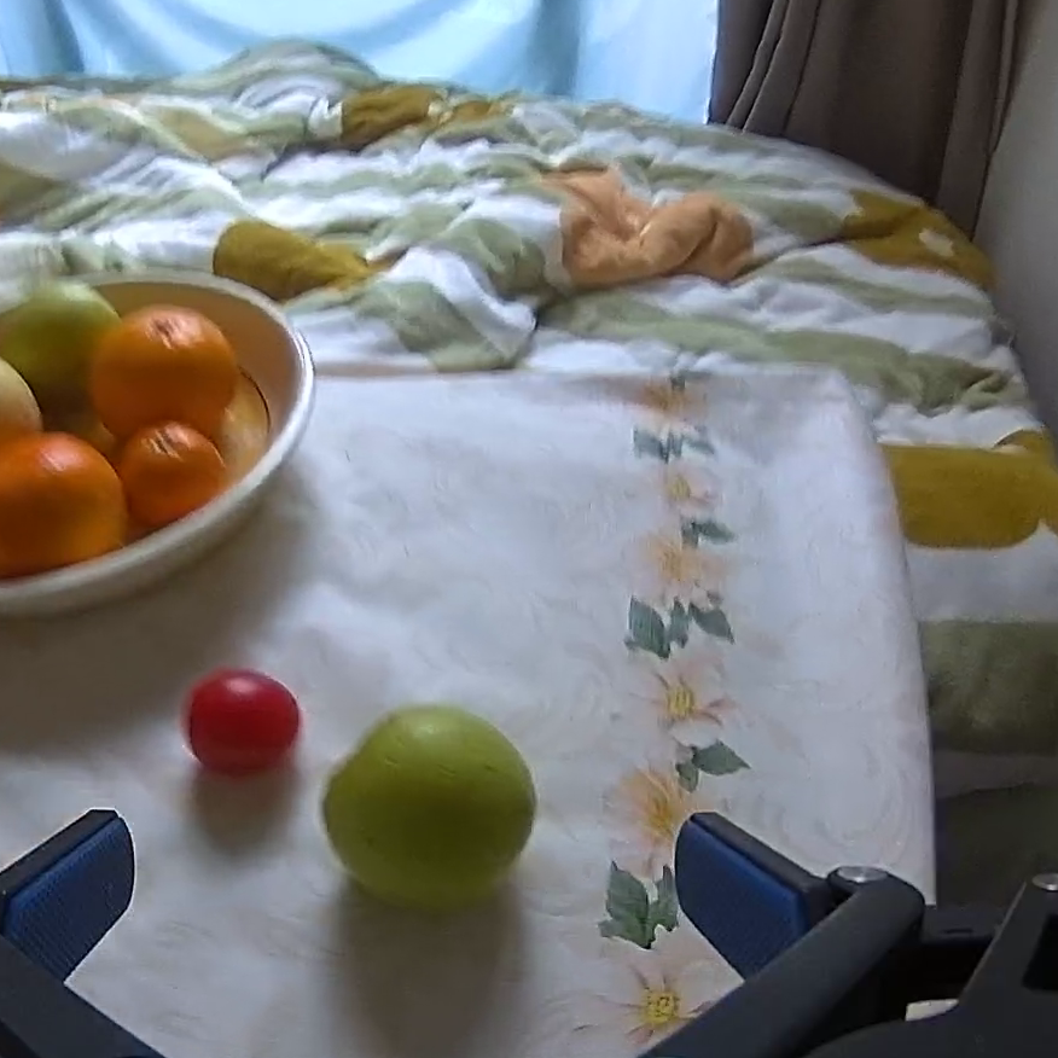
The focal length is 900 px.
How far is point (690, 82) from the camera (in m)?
1.229
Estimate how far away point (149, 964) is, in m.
0.215
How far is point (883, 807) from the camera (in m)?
0.227
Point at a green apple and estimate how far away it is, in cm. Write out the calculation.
Pixel: (429, 806)
Edge pixels: (355, 747), (507, 876)
Apparent span = sqrt((507 - 355)^2 + (876 - 747)^2) = 199 px
Physical span: about 4.7 cm
Depth = focal length * physical span / apparent span = 900 * 4.7 / 199 = 21.3 cm
